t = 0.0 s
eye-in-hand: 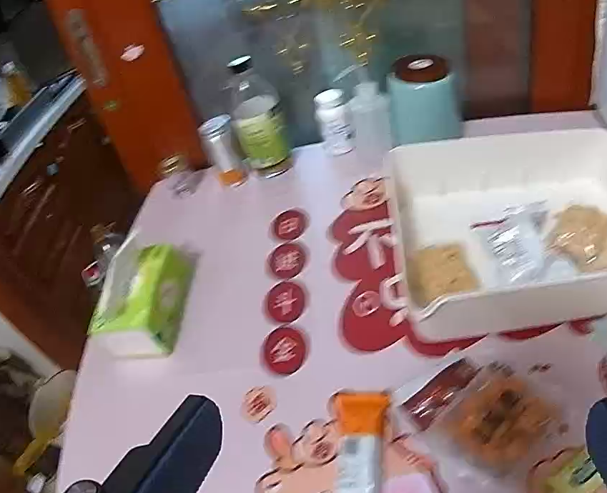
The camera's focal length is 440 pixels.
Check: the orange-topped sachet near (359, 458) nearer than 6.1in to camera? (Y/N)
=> N
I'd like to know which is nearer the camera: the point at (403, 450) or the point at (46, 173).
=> point at (403, 450)
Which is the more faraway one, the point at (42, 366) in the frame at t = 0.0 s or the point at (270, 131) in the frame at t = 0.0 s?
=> point at (42, 366) in the frame at t = 0.0 s
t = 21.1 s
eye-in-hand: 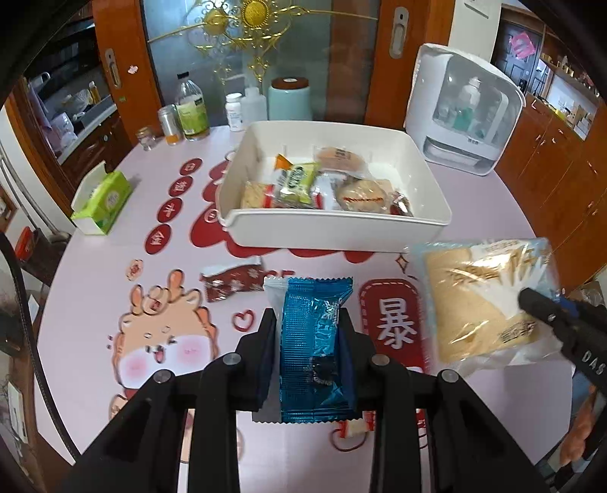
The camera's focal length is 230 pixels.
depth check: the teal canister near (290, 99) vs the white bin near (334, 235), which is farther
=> teal canister
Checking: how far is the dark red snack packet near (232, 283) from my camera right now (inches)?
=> 11.4
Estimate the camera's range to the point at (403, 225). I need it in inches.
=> 10.6
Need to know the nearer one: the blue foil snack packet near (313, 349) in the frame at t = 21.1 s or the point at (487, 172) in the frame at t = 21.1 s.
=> blue foil snack packet near (313, 349) in the frame at t = 21.1 s
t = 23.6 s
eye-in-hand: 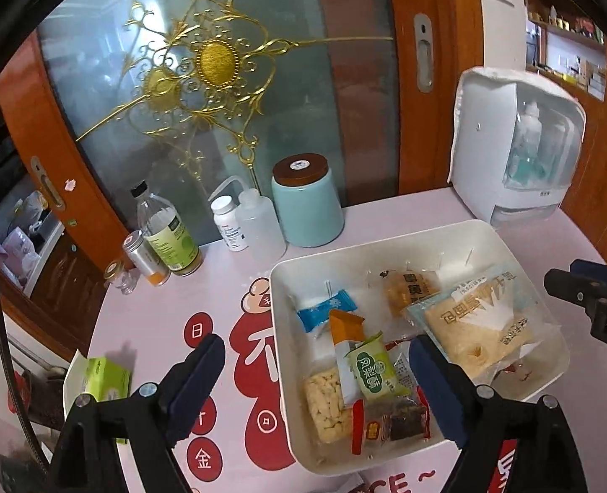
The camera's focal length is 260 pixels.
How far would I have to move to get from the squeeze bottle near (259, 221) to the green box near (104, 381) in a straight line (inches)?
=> 13.8
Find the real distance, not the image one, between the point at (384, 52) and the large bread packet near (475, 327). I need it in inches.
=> 17.4
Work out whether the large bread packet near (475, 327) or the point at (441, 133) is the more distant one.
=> point at (441, 133)
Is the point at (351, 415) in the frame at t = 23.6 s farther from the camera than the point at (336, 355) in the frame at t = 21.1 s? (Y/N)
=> Y
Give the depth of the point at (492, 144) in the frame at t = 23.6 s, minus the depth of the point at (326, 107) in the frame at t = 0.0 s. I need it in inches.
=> -14.1
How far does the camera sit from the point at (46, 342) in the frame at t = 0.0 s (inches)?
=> 49.0
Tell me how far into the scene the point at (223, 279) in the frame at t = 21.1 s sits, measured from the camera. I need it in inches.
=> 11.6
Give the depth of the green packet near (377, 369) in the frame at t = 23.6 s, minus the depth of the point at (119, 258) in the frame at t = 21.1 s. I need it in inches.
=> -3.9
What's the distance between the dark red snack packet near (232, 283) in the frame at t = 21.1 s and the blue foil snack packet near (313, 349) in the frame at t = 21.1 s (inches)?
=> 8.5
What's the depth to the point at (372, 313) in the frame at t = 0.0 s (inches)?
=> 18.8
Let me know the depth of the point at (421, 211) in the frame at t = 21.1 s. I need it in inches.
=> 13.6
